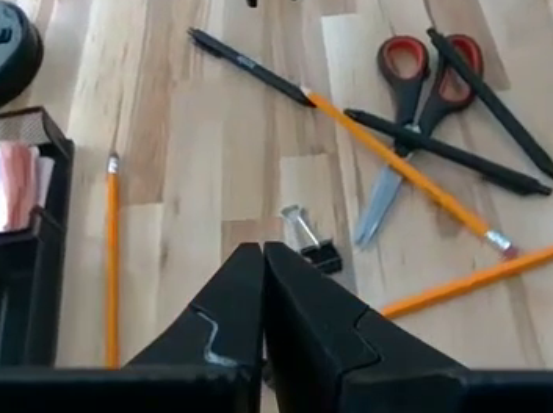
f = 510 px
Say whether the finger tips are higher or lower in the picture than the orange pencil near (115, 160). lower
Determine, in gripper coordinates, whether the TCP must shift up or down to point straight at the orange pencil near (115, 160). down
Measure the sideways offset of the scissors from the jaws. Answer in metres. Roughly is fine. 0.16 right
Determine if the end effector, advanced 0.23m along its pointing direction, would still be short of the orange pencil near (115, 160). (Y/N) Y
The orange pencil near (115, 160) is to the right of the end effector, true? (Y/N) N
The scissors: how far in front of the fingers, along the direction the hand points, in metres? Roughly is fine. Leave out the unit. 0.28
